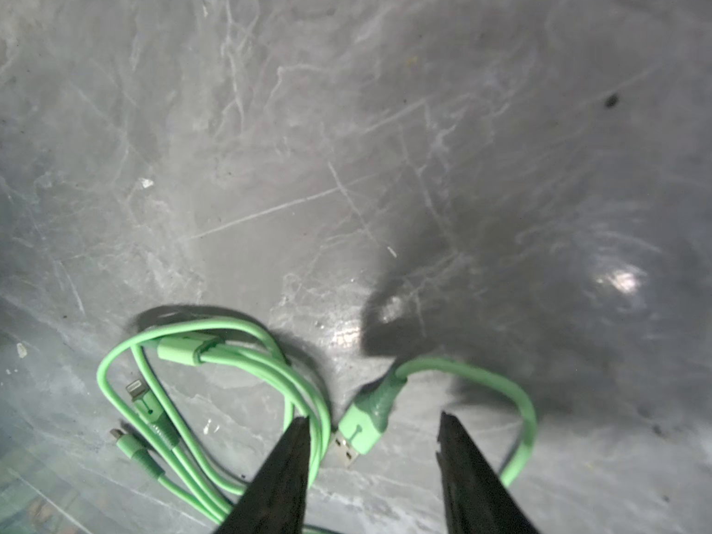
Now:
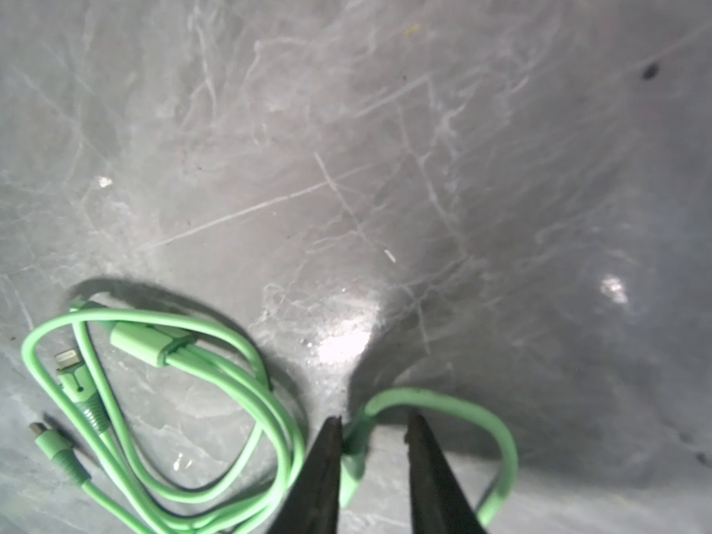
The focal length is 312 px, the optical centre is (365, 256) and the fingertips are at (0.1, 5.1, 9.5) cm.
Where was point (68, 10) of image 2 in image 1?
[118, 36]
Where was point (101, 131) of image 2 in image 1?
[145, 139]
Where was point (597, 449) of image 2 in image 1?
[568, 421]
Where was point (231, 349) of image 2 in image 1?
[253, 340]
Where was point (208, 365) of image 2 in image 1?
[235, 355]
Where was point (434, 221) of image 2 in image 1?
[429, 223]
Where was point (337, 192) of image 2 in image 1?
[347, 196]
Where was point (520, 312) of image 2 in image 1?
[502, 302]
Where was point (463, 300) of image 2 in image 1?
[454, 291]
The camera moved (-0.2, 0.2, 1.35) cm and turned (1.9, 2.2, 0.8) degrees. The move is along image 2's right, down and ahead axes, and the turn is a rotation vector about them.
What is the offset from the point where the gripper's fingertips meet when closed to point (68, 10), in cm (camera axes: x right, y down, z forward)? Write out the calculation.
In image 1: (118, 36)
Lens distortion: small
Without the rotation = (118, 36) rotated by (-1.9, -2.2, -0.8) degrees = (101, 48)
Parallax in y = 48 − 10 = 38 px
Pixels from centre = 48 − 256 = -208 px
Depth = (focal length × move down − pixels from centre × move ahead) / parallax = (312 × 0.2 − (-208) × 1.35) / 38 = (62.4 − (-280.8)) / 38 = 343.2 / 38 = 9.0 cm
Right of the camera ≈ -8.7 cm
Down from the camera ≈ -6.6 cm
From the fingertips = (right, down, depth) − fingertips = (-8.7, -6.6, 9.0) − (0.1, 5.1, 9.5) = (-8.8, -11.7, -0.5) cm
Between the fingers? no
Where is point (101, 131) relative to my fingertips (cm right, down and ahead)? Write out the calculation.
In image 1: (145, 139)
Lens distortion: small
Without the rotation = (145, 139) rotated by (-1.9, -2.2, -0.8) degrees = (128, 151)
Parallax in x = 128 − 101 = 27 px
Pixels from centre = 128 − 365 = -237 px
Depth = (focal length × move right − pixels from centre × move ahead) / parallax = (312 × (-0.2) − (-237) × 1.35) / 27 = (-62.4 − (-319.95)) / 27 = 257.55 / 27 = 9.5 cm
Right of the camera ≈ -8.1 cm
Down from the camera ≈ -3.6 cm
From the fingertips = (right, down, depth) − fingertips = (-8.1, -3.6, 9.5) − (0.1, 5.1, 9.5) = (-8.2, -8.7, 0.0) cm
Between the fingers? no
